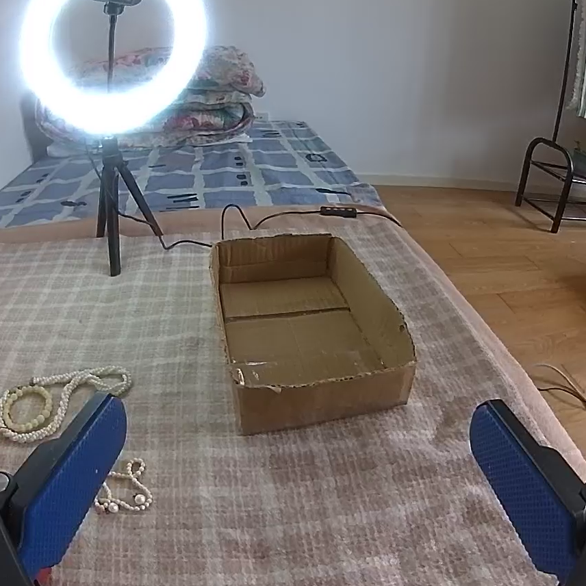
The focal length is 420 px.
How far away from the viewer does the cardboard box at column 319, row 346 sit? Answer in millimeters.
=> The camera is 458 millimeters from the cardboard box at column 319, row 346.
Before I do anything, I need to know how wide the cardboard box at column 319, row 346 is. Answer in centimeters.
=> 19.0 centimeters wide.
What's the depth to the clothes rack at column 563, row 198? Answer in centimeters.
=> The depth is 158.2 centimeters.
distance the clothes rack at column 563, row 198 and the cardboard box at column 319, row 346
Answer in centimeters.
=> approx 167.3 centimeters
